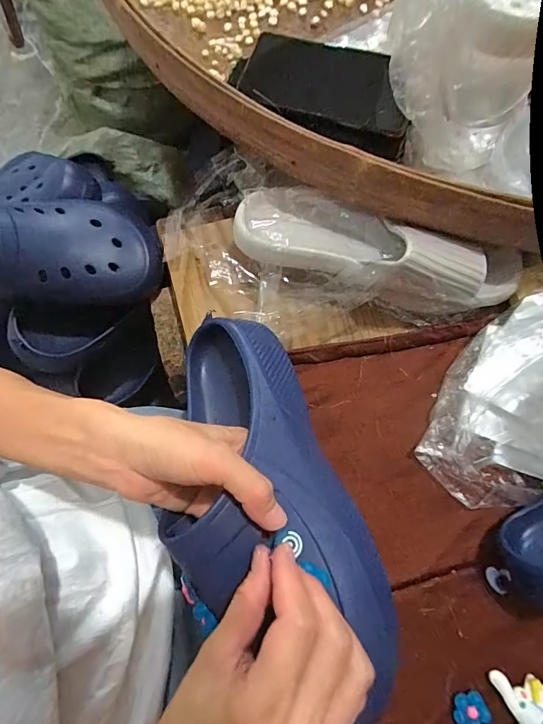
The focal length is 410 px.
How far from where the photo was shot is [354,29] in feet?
1.515

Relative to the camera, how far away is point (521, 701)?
0.299 metres

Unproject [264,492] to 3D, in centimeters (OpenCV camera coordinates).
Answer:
(-0.4, 7.3, 22.7)

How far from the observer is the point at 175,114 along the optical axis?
43.74 inches

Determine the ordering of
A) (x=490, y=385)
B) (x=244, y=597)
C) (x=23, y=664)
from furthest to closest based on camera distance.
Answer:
(x=490, y=385)
(x=23, y=664)
(x=244, y=597)

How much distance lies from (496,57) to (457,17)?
45 mm

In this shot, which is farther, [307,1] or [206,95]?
[307,1]

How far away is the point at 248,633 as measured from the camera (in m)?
0.211

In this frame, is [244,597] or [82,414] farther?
[82,414]

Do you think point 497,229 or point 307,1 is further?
point 307,1

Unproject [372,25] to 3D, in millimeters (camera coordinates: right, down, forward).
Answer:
(115, -385, 464)

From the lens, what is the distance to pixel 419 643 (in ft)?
1.048

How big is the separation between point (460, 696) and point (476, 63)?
48.8 centimetres

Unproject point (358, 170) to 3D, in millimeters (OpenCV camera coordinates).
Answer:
(70, -154, 324)

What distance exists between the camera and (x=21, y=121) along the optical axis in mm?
1410

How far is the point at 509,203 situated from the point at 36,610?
1.436 feet

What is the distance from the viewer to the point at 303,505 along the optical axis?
25.8cm

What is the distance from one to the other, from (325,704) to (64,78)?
1.346 m

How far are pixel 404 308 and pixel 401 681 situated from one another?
311 mm

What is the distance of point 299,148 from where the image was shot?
1.090 feet

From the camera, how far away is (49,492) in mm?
363

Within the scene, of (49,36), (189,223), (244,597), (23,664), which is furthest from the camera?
(49,36)

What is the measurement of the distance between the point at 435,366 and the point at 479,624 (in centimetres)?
21.6
